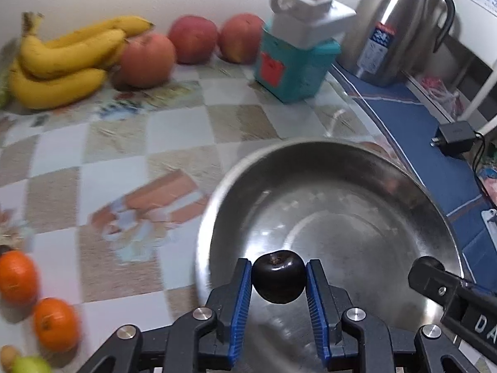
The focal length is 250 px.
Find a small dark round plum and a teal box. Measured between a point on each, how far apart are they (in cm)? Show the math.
Small dark round plum: at (279, 272), depth ≈ 11.5 cm
Teal box: at (292, 74), depth ≈ 26.6 cm
Gap in the image plane ≈ 17.8 cm
Depth gap = 26.6 - 11.5 = 15.1 cm
Distance = √(gap in the image plane² + depth gap²) = √(17.8² + 15.1²) = 23.3 cm
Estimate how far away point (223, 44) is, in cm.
30.8
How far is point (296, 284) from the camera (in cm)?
11.7
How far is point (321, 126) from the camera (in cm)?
29.2
